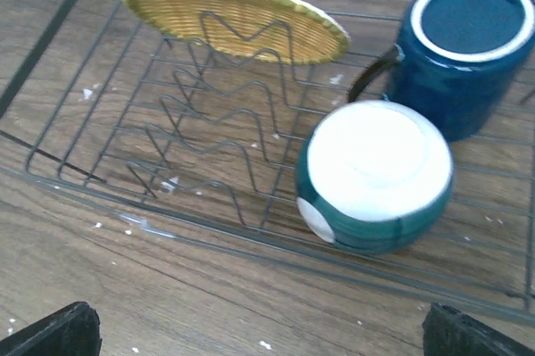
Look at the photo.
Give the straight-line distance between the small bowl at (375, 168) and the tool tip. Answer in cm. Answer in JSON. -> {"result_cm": 15.3}
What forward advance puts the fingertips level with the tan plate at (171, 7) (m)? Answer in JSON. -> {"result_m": 0.247}
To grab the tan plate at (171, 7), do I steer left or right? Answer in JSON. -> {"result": "left"}
